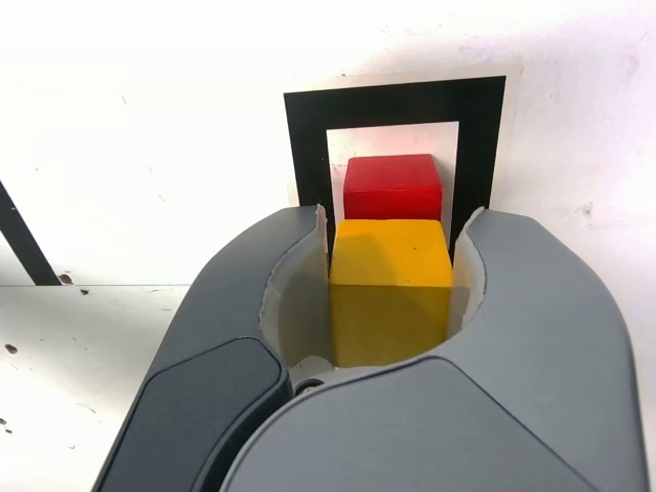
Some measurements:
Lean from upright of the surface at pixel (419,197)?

79°

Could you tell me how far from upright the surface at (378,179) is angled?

0°

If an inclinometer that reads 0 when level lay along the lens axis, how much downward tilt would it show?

57°

